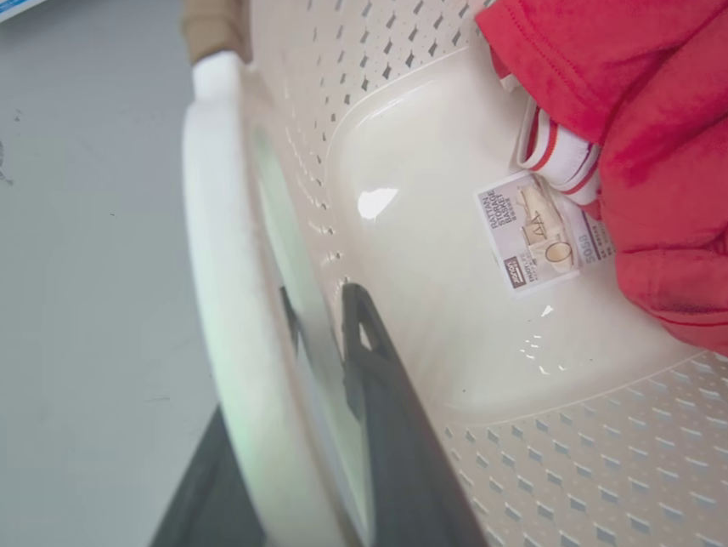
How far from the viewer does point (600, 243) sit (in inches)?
10.23

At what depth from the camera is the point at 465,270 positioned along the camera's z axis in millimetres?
272

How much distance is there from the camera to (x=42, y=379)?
299 millimetres

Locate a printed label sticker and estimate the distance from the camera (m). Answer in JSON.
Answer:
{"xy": [541, 234], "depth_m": 0.264}

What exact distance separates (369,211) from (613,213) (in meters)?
0.135

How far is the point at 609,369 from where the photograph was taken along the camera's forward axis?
261 mm

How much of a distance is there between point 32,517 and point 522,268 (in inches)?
16.26

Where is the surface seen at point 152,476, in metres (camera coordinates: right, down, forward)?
(-0.161, 0.155, 0.302)

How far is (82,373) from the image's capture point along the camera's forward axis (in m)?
0.301

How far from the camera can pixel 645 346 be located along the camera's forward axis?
0.260m

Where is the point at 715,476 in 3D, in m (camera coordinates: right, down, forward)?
(0.156, 0.090, 0.188)

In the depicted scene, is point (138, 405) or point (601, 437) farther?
point (138, 405)

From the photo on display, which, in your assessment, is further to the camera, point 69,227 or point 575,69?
point 69,227

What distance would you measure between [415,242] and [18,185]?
11.94 inches

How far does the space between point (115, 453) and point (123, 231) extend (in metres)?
0.171

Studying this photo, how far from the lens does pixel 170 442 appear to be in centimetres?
30.2

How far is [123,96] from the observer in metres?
0.294
